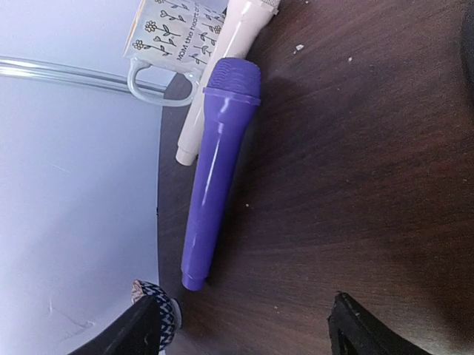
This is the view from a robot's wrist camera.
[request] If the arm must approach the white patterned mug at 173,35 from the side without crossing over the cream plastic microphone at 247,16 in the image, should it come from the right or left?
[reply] left
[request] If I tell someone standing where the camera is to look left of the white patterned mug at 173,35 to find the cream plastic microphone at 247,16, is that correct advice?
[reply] no
